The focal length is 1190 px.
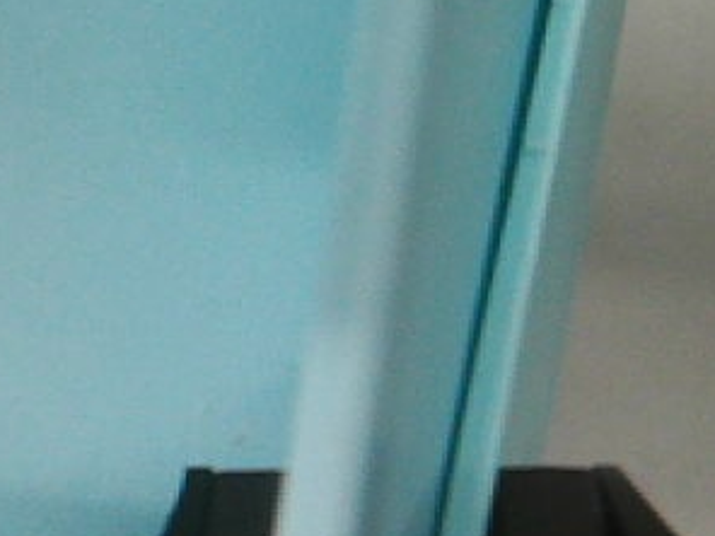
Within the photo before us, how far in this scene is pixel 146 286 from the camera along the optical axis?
0.216 meters

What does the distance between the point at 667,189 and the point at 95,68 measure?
1056 mm

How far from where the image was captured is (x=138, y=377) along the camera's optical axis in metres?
0.216

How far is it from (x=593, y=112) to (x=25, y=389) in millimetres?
125

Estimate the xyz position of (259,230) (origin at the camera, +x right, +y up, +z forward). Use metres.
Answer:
(-0.018, 0.007, 0.215)

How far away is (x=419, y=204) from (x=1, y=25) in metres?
0.154

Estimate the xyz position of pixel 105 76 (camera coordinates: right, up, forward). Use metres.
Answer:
(-0.046, 0.035, 0.216)

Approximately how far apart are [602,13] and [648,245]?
1.127m

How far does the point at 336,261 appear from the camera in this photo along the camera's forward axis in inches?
3.16

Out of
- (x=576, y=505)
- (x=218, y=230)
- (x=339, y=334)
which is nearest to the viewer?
(x=339, y=334)

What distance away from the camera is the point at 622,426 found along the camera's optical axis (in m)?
1.224

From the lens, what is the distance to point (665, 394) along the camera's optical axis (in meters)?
1.217

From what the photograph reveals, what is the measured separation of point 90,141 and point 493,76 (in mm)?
128

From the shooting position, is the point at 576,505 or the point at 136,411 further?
the point at 136,411

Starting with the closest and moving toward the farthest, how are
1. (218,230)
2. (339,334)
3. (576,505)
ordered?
(339,334)
(576,505)
(218,230)

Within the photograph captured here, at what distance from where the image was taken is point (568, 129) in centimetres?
12.6

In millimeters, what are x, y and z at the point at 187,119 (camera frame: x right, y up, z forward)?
(-31, 27, 214)

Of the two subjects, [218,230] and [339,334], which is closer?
[339,334]

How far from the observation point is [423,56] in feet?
0.262

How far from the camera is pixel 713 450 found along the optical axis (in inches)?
46.48

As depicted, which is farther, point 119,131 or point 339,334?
point 119,131

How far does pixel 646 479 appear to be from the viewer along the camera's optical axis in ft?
3.939
